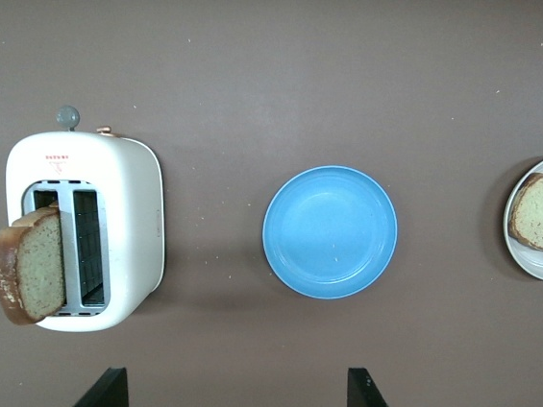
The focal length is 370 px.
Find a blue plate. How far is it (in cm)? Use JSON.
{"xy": [330, 231], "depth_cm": 56.3}
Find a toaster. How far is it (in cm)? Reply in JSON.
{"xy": [135, 231], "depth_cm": 42.2}
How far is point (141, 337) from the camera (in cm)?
59.1
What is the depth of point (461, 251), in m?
0.580
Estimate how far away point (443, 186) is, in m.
0.563
